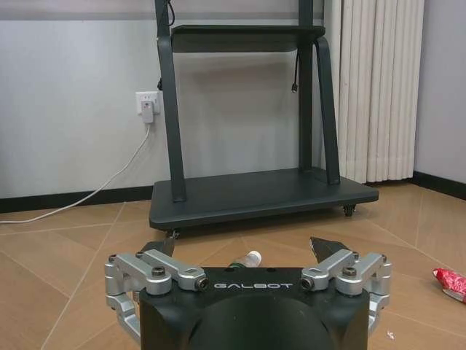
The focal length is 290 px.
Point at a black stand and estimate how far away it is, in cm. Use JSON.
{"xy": [201, 200], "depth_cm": 87.3}
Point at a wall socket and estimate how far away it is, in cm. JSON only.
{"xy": [143, 96], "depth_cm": 110.4}
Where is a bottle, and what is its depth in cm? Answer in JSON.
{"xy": [251, 260], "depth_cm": 61.7}
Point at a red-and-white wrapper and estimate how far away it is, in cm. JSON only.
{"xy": [453, 282], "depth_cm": 53.3}
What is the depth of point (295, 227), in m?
0.861
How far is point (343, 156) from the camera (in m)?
1.134
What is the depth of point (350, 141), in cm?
112.6
